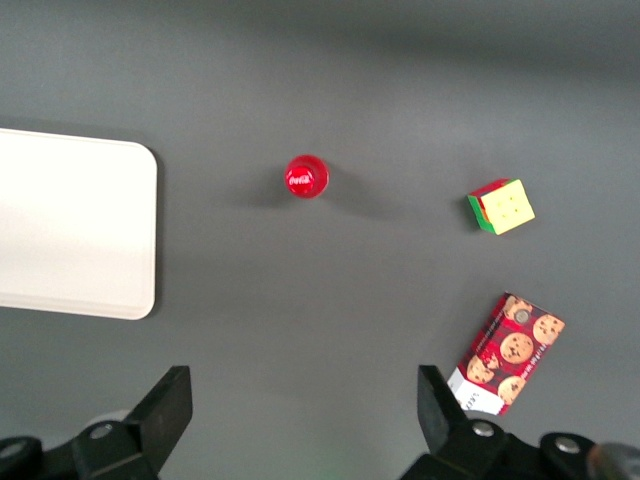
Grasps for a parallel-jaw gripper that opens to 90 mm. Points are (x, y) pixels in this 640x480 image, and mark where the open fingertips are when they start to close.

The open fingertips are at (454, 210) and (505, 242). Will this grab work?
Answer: No

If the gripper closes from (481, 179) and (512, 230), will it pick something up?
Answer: Yes

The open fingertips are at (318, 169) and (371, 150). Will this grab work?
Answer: No

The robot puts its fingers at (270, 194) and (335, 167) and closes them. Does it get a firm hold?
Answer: Yes

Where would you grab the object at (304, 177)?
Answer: [[280, 189], [325, 174]]

